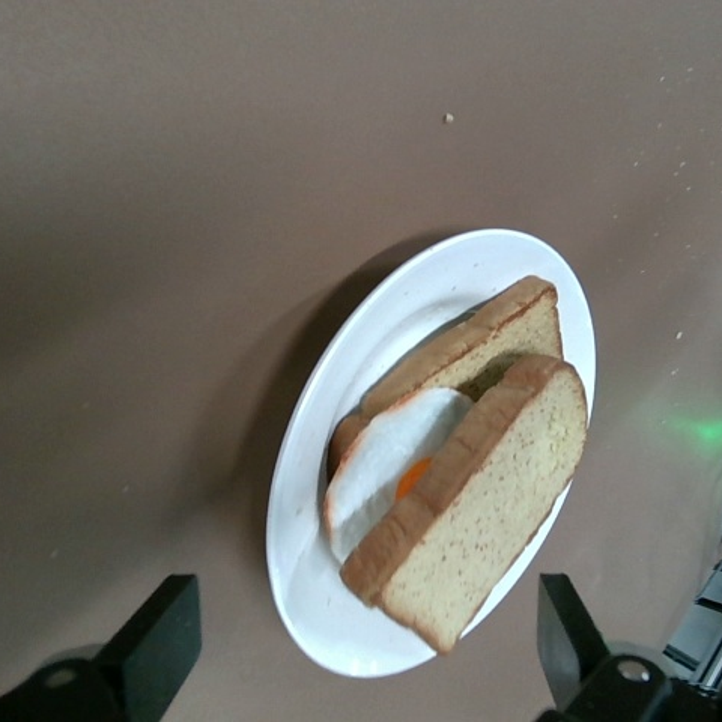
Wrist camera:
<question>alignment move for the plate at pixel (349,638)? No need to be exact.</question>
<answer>2 cm to the left, 7 cm down</answer>
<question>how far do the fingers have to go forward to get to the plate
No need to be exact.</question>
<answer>10 cm</answer>
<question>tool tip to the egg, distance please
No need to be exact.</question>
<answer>9 cm</answer>
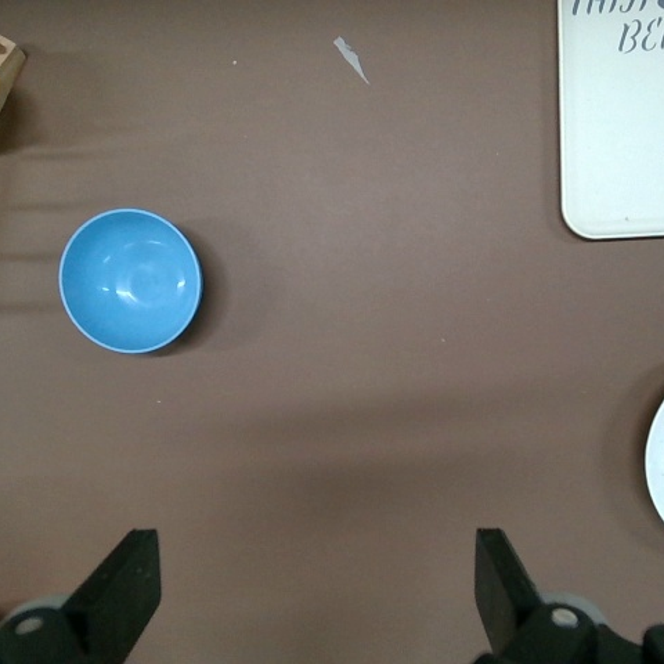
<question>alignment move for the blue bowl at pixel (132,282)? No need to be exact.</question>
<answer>21 cm to the left, 8 cm up</answer>
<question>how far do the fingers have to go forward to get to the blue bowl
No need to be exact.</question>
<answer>38 cm</answer>
